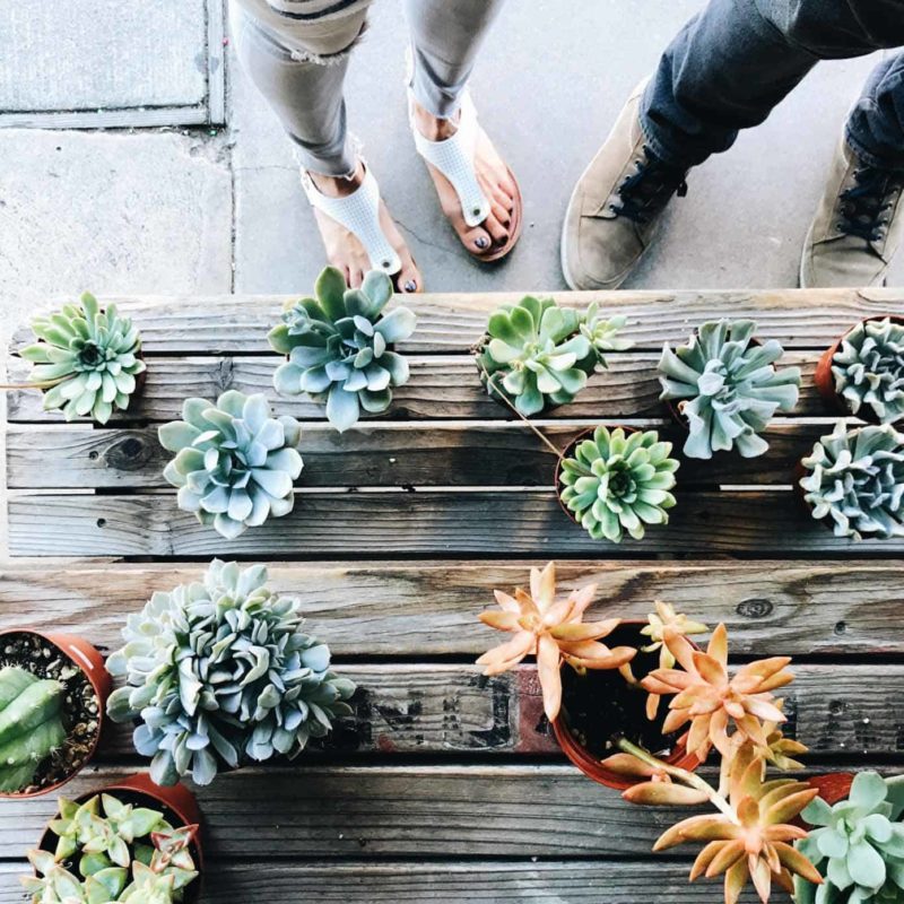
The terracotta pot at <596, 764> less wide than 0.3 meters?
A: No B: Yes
B
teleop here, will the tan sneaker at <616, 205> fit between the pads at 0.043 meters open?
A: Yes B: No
B
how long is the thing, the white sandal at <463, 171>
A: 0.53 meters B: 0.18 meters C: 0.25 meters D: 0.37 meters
C
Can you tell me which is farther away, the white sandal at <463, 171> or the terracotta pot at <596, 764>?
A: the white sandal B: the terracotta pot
A
